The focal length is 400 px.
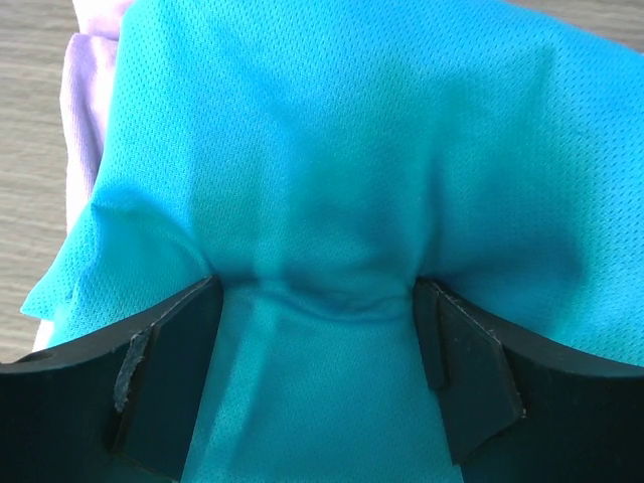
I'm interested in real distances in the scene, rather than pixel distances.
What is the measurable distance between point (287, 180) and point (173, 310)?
0.052m

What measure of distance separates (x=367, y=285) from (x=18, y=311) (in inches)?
6.67

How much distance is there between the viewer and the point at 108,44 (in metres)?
0.161

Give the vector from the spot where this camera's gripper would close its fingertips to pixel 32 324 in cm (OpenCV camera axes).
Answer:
(-13.6, 2.2, 3.7)

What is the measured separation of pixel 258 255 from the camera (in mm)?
138

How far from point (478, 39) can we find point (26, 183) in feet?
0.655

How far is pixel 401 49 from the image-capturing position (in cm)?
11.0

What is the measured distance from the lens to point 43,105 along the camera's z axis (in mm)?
181

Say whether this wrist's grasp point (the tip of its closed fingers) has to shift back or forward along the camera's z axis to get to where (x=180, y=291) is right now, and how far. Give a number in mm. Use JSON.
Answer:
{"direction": "back", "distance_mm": 22}

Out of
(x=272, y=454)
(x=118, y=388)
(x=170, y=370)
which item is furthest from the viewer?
(x=272, y=454)

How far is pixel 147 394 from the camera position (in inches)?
3.53

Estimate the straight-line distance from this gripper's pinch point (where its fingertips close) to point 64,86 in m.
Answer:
0.133

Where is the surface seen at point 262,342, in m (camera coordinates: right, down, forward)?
(-0.022, 0.036, 0.141)

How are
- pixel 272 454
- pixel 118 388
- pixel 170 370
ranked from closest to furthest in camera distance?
pixel 118 388, pixel 170 370, pixel 272 454

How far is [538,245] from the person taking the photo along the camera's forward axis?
0.394 ft

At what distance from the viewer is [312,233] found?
13.2cm

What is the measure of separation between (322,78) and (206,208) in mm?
56

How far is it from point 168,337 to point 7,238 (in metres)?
0.141

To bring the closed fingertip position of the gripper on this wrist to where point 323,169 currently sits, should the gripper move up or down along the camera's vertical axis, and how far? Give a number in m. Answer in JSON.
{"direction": "up", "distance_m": 0.040}

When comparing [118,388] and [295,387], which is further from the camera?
[295,387]

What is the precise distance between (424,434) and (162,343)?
9.2 cm

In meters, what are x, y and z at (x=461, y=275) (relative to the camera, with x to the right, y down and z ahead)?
(0.047, 0.012, 0.133)

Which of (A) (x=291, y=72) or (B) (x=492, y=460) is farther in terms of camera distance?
(A) (x=291, y=72)

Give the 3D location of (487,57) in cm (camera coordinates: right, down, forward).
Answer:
(4.6, -5.1, 10.9)

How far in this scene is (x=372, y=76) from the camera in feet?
0.369

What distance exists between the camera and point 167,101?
12.3 cm

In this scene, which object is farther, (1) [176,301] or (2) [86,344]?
(1) [176,301]
